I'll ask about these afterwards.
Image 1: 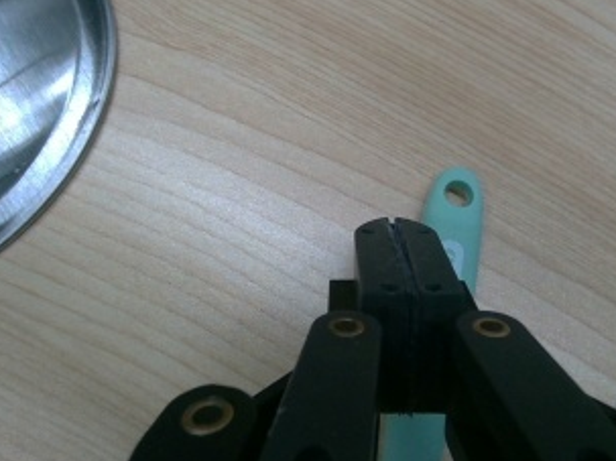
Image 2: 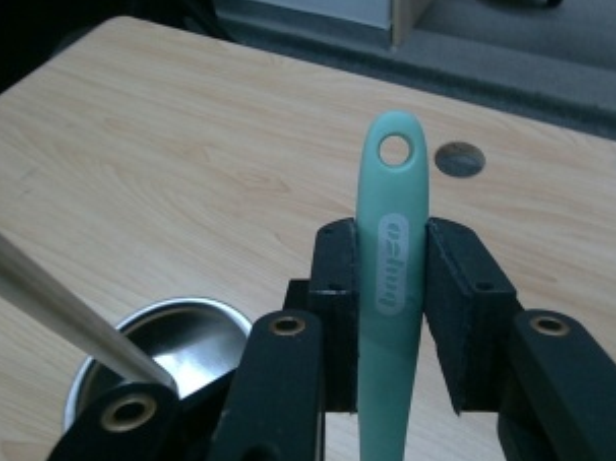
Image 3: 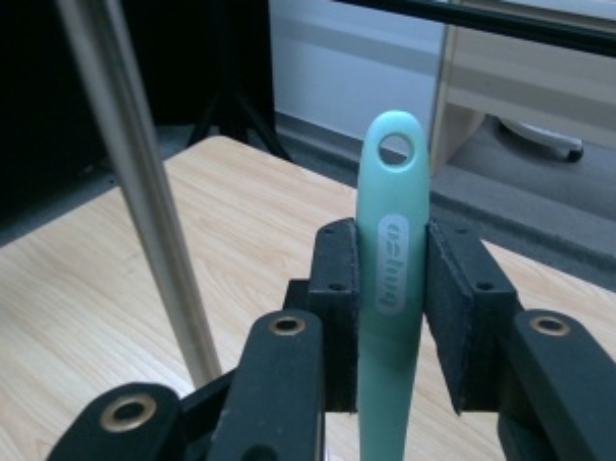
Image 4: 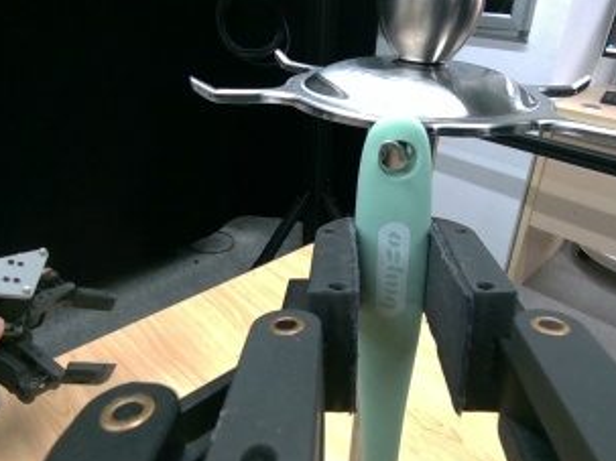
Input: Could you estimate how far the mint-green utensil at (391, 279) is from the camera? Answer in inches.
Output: 4.1 in.
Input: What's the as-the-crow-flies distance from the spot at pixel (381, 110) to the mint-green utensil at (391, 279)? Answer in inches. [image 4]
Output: Straight line: 1.6 in.
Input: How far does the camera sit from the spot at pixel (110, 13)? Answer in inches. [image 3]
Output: The depth is 5.6 in.
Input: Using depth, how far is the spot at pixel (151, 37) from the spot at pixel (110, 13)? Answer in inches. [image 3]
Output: Looks like 67.4 in.
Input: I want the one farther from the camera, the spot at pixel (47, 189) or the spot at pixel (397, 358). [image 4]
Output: The spot at pixel (47, 189) is the farther one.
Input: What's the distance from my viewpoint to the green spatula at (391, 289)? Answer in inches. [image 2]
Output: 4.1 in or so.
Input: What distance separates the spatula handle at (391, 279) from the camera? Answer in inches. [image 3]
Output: It's about 4.1 in away.
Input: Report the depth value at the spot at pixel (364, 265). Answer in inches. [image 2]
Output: The spot at pixel (364, 265) sits about 4.1 in away.
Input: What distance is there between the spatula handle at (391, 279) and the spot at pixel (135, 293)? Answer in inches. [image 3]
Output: I get 18.7 in.
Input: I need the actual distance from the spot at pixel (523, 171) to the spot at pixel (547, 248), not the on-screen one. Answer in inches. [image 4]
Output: About 20.7 in apart.
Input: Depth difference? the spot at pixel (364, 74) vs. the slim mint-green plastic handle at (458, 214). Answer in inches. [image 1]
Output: Close to 0.8 in.
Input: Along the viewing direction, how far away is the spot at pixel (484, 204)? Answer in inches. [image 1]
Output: About 4.8 in.
